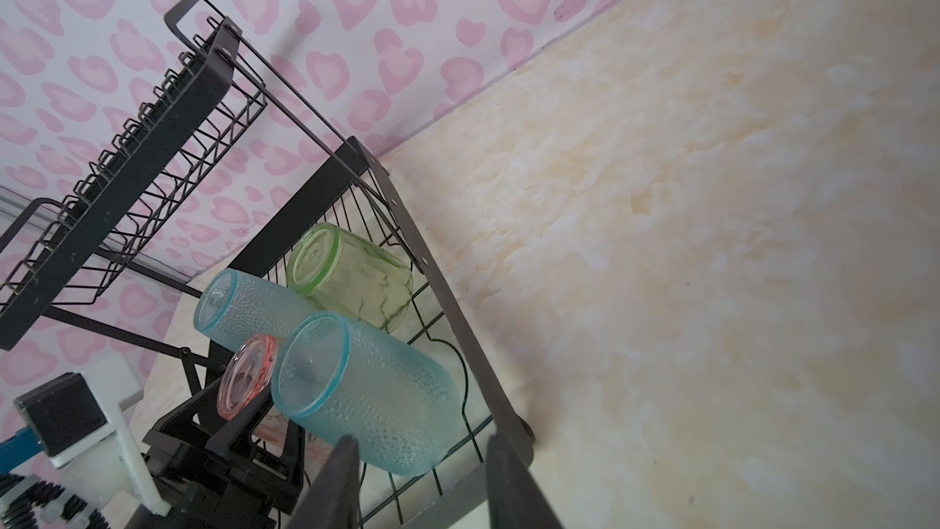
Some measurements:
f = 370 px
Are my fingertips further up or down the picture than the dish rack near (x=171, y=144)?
down
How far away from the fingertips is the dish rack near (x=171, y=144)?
approx 24.2 centimetres
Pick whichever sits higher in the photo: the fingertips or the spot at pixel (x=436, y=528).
the fingertips
